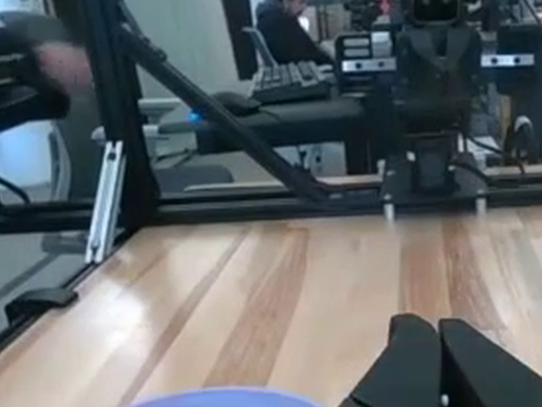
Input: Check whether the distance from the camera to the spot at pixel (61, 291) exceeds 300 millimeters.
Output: yes
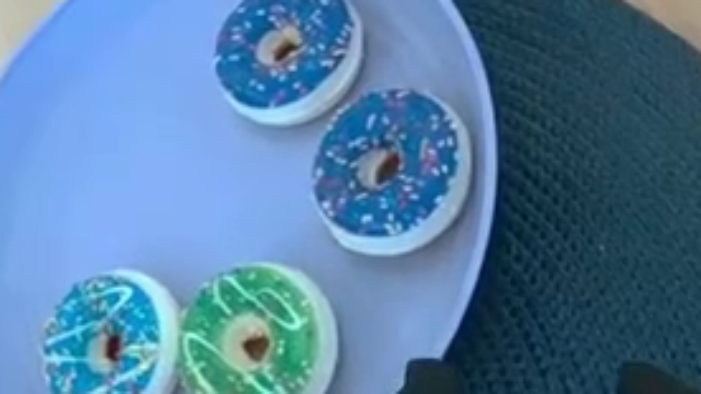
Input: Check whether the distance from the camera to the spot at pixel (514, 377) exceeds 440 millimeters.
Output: no
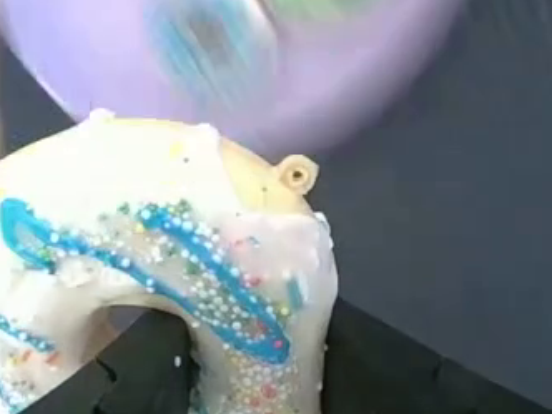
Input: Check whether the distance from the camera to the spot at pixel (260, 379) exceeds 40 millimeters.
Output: yes
